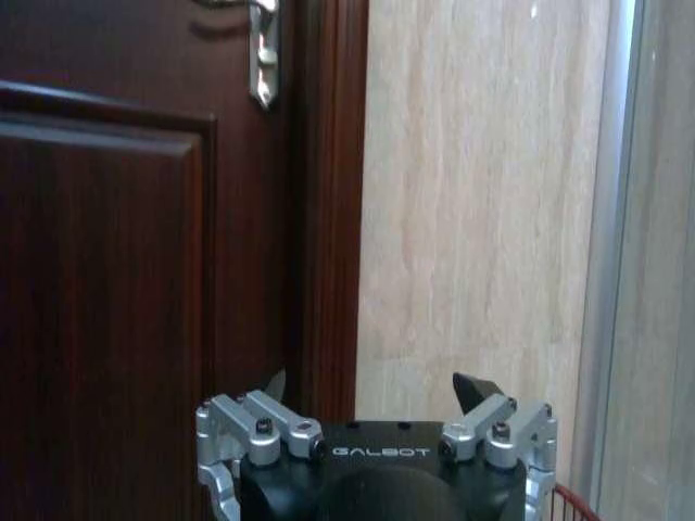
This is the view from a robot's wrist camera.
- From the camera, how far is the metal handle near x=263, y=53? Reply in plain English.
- It's about 0.53 m away.
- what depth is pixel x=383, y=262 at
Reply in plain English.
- I'd estimate 0.53 m.
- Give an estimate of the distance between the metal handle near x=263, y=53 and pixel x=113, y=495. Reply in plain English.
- Around 0.54 m, point to point.
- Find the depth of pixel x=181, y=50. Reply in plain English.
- Close to 0.50 m.
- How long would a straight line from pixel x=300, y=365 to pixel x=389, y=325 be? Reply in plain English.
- They're about 0.14 m apart.
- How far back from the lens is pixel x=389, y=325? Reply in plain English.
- 0.54 m.
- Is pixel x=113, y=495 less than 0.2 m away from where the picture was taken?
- No.
